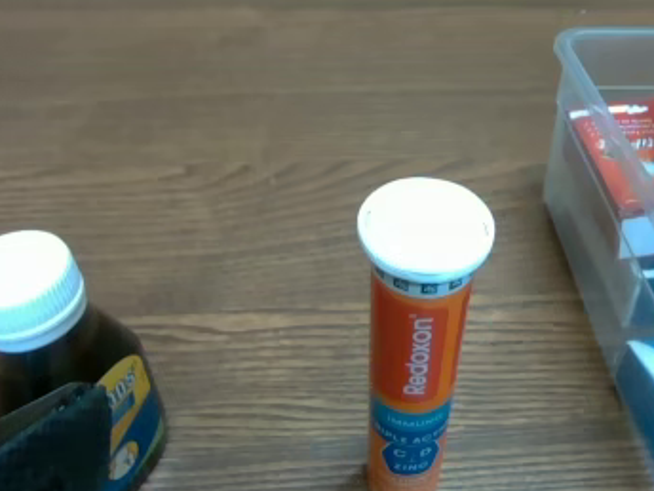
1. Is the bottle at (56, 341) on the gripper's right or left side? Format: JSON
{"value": "left"}
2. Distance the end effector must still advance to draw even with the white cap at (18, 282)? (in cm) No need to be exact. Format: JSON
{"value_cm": 7}
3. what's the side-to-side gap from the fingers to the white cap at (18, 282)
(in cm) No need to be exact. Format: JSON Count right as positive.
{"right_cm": -10}
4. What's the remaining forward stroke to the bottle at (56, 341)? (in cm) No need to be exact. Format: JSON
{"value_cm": 7}
